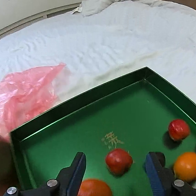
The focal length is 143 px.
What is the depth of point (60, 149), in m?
0.207
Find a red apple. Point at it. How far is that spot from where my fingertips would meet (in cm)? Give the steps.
Where the fingertips would meet: pixel (114, 155), depth ≈ 13.1 cm
Red apple: pixel (118, 161), depth ≈ 17.1 cm
Ahead = object depth − fingertip depth = 17.1 − 13.1 = 4.0 cm
Right of the fingertips ≈ 0.6 cm
Down from the fingertips ≈ 1.8 cm
Total distance = √(ahead² + right² + down²) = √(4.0² + 0.6² + 1.8²) = 4.4 cm
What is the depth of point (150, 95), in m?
0.276
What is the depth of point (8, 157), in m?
0.156
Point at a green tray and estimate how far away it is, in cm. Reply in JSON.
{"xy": [39, 124], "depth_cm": 22.1}
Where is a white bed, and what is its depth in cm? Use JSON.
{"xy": [136, 39], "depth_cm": 44.3}
